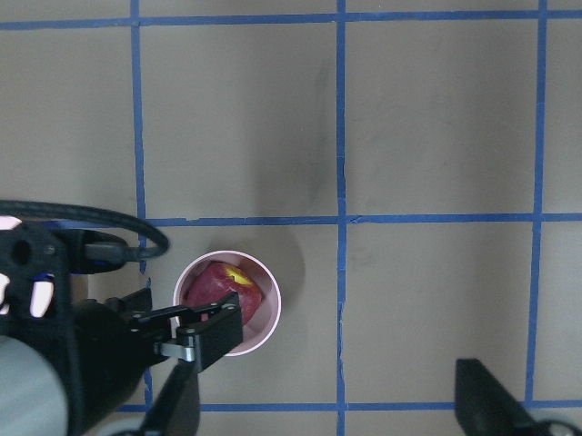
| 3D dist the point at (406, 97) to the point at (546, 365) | 37.7 cm. |
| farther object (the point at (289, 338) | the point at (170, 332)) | The point at (289, 338). |
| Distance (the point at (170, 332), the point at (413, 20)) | 42.8 cm. |
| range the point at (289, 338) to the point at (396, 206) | 21.0 cm. |
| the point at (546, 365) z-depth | 52.8 cm. |
